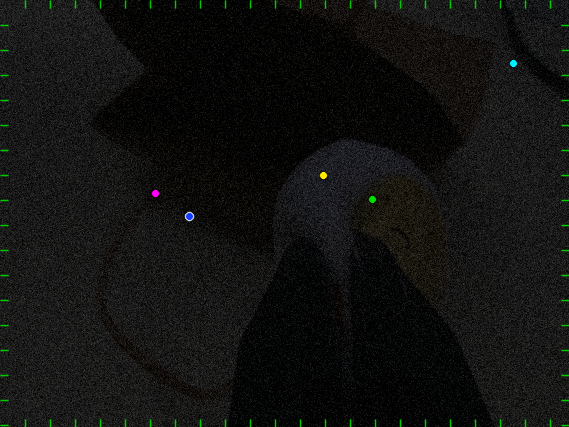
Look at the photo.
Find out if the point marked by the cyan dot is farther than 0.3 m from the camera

Yes

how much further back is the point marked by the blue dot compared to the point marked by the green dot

0.140 m

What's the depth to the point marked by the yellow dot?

0.106 m

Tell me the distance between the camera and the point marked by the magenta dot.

0.258 m

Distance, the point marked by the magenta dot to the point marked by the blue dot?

0.027 m

